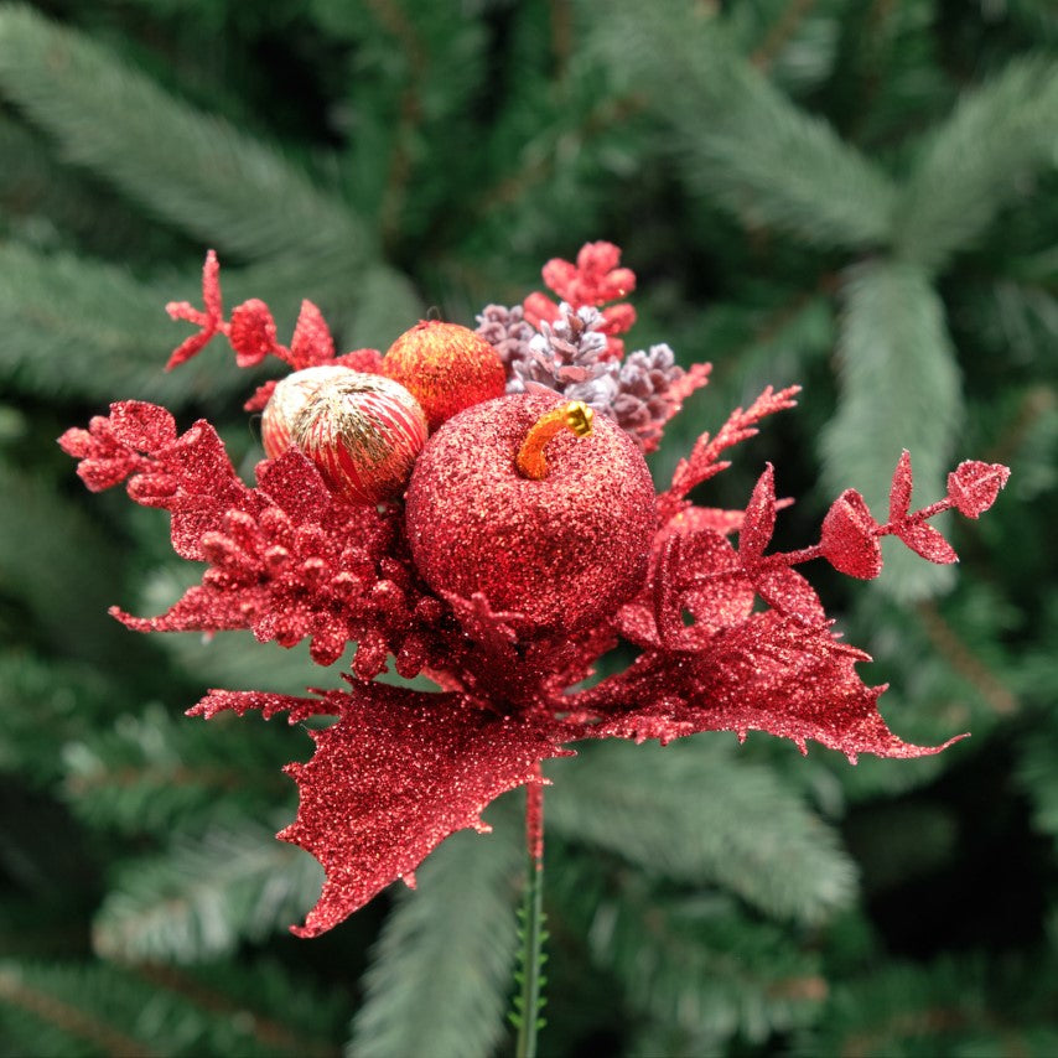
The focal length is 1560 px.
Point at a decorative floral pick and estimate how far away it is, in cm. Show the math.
Position in the image: (498, 563)
Edges: (82, 473), (952, 555)
Apparent span = √((952 - 82)² + (555 - 473)²) = 874 px
True span ≈ 12.6 cm
Distance from the camera = focal length · true span / apparent span = 1560 · 12.6 / 874 = 22.5 cm
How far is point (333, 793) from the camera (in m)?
0.214
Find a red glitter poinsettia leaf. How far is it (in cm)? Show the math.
Position in the image: (761, 693)
Edges: (597, 689), (954, 741)
Apparent span = √((954 - 597)² + (741 - 689)²) = 361 px
True span ≈ 5.3 cm
Distance from the camera = focal length · true span / apparent span = 1560 · 5.3 / 361 = 22.9 cm
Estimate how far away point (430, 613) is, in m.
0.226
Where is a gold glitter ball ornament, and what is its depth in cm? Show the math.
Position in the image: (362, 435)
Edges: (323, 382), (402, 492)
Apparent span = √((402 - 323)² + (492 - 382)²) = 135 px
True span ≈ 2.0 cm
Distance from the camera = focal length · true span / apparent span = 1560 · 2.0 / 135 = 23.1 cm
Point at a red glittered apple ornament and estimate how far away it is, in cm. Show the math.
Position in the image: (533, 509)
Edges: (414, 470), (649, 549)
Apparent span = √((649 - 414)² + (549 - 470)²) = 248 px
True span ≈ 3.5 cm
Distance from the camera = focal length · true span / apparent span = 1560 · 3.5 / 248 = 22.0 cm
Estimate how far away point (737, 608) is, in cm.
23.5
